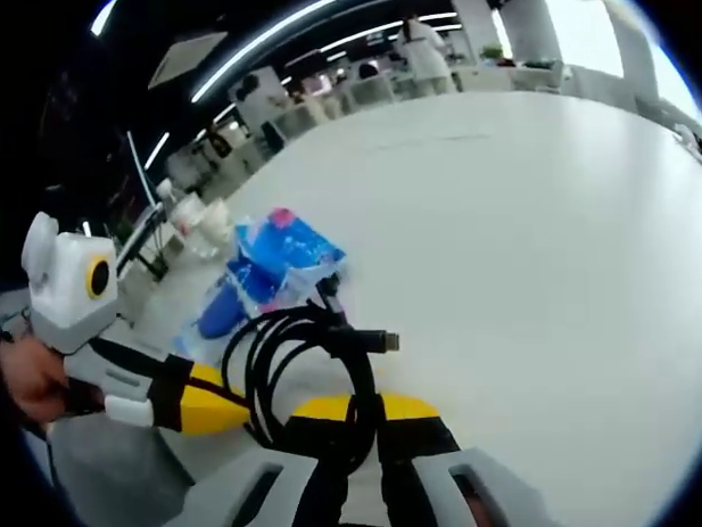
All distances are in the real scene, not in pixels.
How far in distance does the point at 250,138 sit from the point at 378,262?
3.919 meters

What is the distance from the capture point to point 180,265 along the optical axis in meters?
0.485

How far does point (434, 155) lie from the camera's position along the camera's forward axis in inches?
13.17

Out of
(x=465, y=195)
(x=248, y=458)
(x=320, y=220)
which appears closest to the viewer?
(x=248, y=458)

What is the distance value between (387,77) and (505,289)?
98.71 inches

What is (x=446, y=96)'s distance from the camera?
0.693 meters

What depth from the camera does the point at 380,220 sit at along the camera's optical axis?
0.263 meters

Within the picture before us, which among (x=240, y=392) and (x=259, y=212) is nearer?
(x=240, y=392)

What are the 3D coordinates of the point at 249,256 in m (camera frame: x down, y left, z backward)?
(-0.008, 0.105, -0.236)

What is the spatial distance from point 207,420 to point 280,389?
0.069 m

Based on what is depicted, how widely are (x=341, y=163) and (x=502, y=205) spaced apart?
0.332m

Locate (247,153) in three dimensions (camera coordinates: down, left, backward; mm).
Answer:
(-1809, 1682, -3367)

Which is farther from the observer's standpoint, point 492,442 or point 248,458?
point 492,442

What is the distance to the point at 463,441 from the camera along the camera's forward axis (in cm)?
9.4

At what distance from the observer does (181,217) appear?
343 mm

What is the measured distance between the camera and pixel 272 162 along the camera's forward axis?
0.801 m

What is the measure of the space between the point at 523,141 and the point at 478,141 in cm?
8.2

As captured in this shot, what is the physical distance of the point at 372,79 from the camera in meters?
1.836

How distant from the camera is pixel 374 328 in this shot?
0.172 m

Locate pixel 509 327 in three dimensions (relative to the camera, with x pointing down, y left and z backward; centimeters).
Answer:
(4.0, -10.3, -12.8)

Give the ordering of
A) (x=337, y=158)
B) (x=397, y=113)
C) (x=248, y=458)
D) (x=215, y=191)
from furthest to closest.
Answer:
(x=215, y=191)
(x=397, y=113)
(x=337, y=158)
(x=248, y=458)

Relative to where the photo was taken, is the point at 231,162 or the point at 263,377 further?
the point at 231,162

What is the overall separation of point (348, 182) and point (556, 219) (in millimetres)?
297
